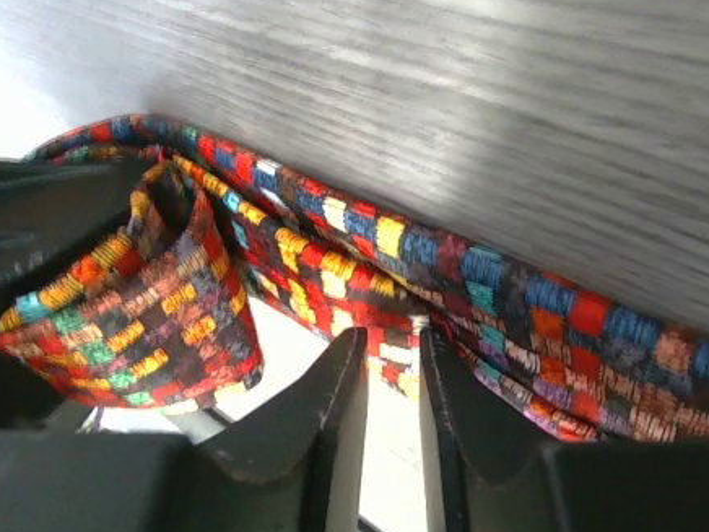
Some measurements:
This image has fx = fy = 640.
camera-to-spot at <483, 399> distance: 96 mm
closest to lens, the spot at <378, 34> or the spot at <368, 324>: the spot at <378, 34>
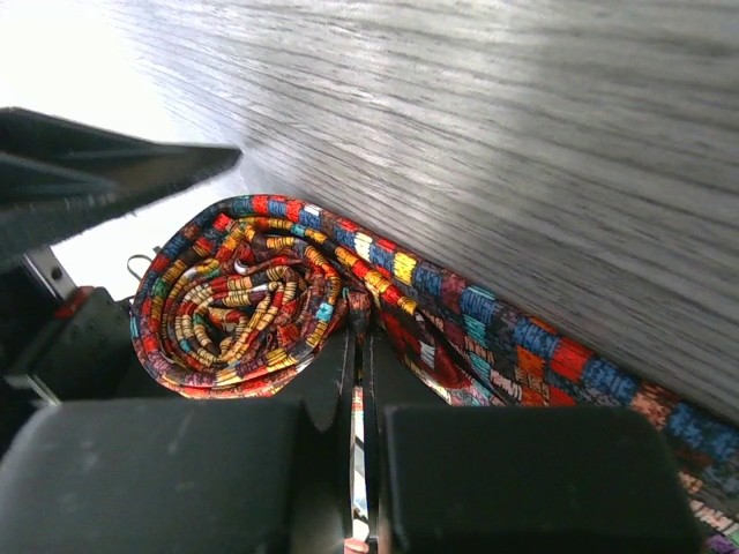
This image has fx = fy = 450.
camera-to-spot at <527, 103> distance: 62 mm
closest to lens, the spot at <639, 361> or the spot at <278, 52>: the spot at <639, 361>
